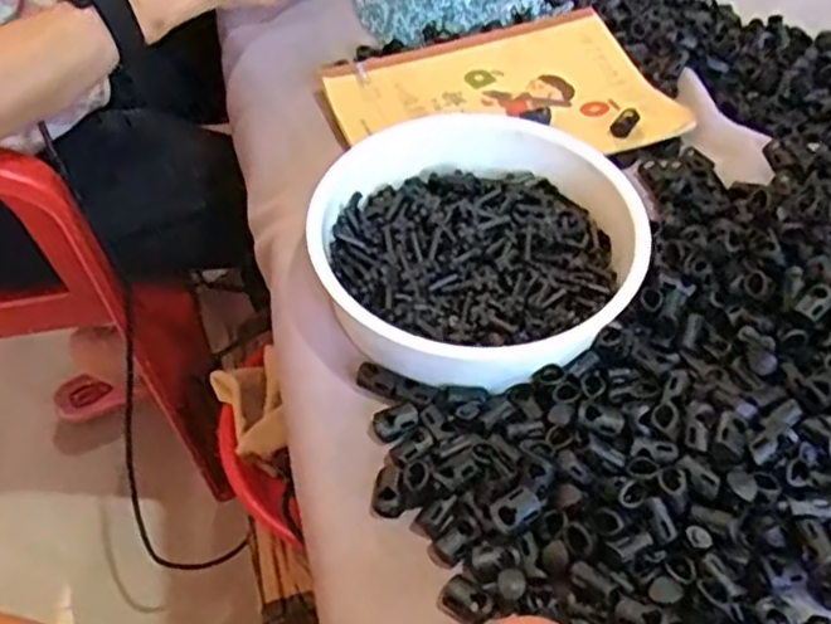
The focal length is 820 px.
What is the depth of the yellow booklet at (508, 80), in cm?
53.9
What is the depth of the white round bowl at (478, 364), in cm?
42.2
